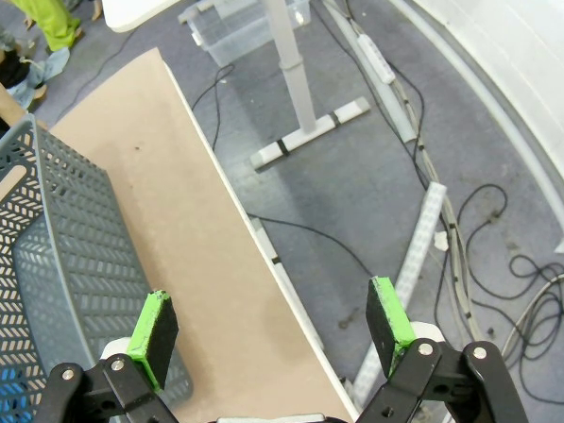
Q1. Which is more close to camera, pixel (227, 194) or pixel (533, 13)? Answer in a sentence.
A1. From the camera's viewpoint, the closer of pixel (227, 194) and pixel (533, 13) is pixel (227, 194).

Q2. how far away is pixel (382, 181) from the camera in this shot
I need it in inches. Answer in a sentence.
A2. Pixel (382, 181) has a depth from the camera of 47.3in.

Q3. Guess how far pixel (341, 15) is from the lens. I need it in inches. Answer in a sentence.
A3. Along the camera's viewing axis, pixel (341, 15) is 55.3in out.

Q4. How much distance separates the camera from pixel (203, 264)? I need it in inches. Answer in a sentence.
A4. Looking through the camera, pixel (203, 264) is about 12.1in away.

